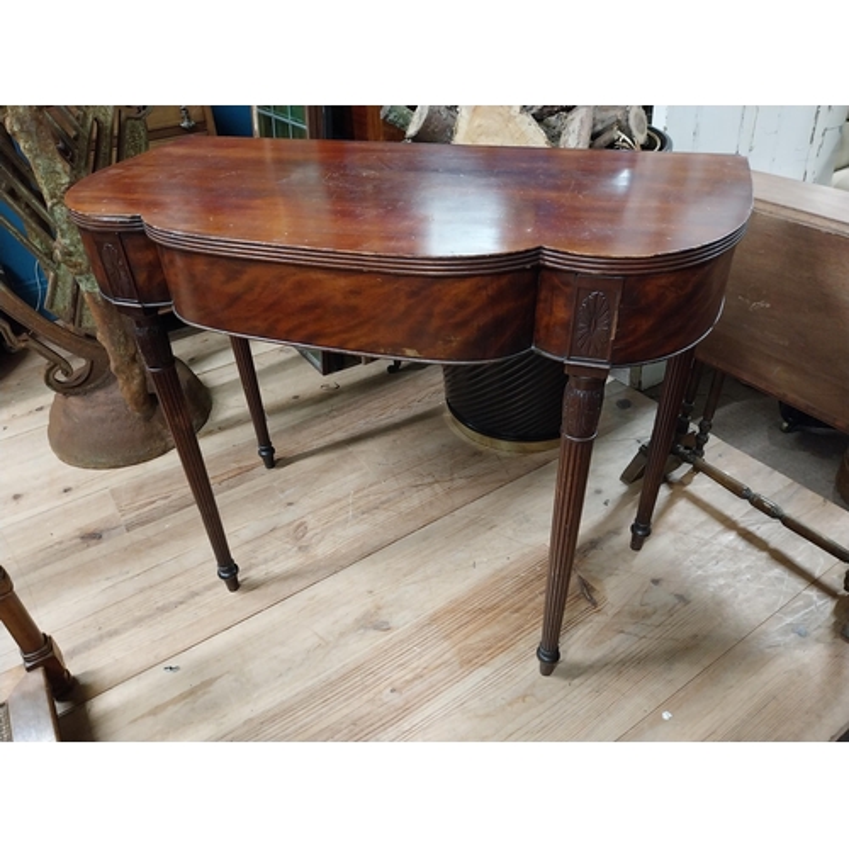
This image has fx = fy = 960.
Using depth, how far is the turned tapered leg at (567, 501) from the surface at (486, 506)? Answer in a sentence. The Euclidean distance from the turned tapered leg at (567, 501) to the surface at (486, 506) measures 0.71 metres.
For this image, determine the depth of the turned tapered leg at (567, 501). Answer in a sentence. In this image, the depth of the turned tapered leg at (567, 501) is roughly 1.69 metres.
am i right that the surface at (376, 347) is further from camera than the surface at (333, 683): no
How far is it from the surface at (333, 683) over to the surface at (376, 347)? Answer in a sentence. Between the surface at (333, 683) and the surface at (376, 347), the distance is 0.78 metres.
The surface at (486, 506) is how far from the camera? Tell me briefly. The depth of the surface at (486, 506) is 2.39 metres.
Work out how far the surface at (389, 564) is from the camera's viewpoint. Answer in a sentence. The distance between the camera and the surface at (389, 564) comes out to 2.23 metres.
